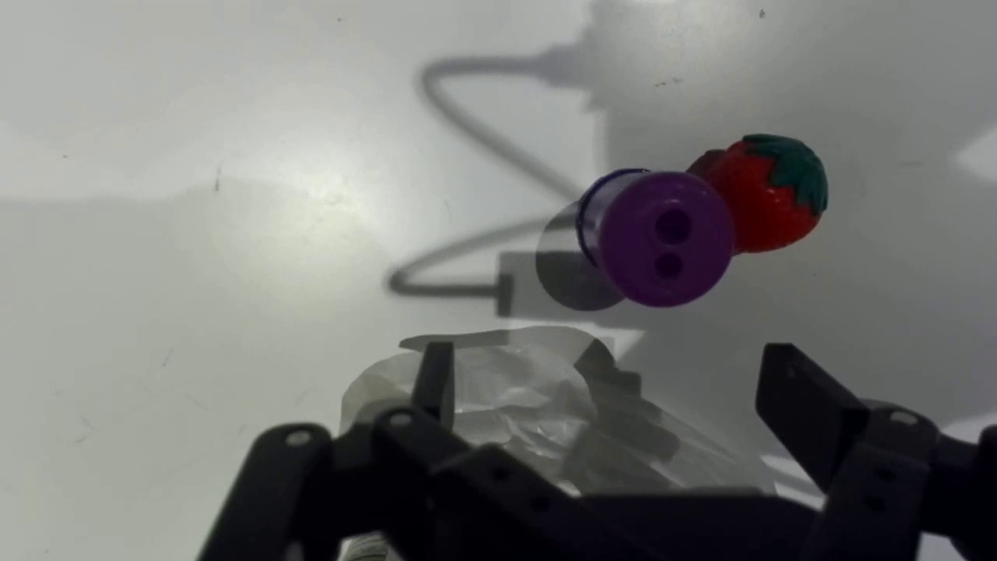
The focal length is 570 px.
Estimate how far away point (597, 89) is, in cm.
22.9
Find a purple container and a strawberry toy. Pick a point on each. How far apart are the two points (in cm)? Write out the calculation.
Purple container: at (667, 241), depth ≈ 18.5 cm
Strawberry toy: at (767, 199), depth ≈ 19.6 cm
Offset across the image ≈ 4.0 cm
Depth offset = 19.6 - 18.5 = 1.1 cm
Straight-line distance = √(offset across the image² + depth offset²) = √(4.0² + 1.1²) = 4.1 cm
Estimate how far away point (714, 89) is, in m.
0.230
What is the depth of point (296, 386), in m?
0.258
